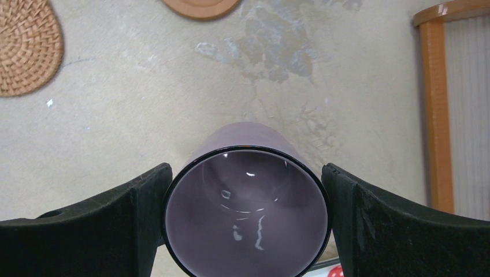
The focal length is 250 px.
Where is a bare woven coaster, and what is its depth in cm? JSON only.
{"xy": [31, 40], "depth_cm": 21.1}
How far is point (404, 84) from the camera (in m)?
0.267
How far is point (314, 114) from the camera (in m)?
0.258
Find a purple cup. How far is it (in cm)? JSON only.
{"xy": [247, 222], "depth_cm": 16.9}
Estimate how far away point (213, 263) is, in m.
0.135
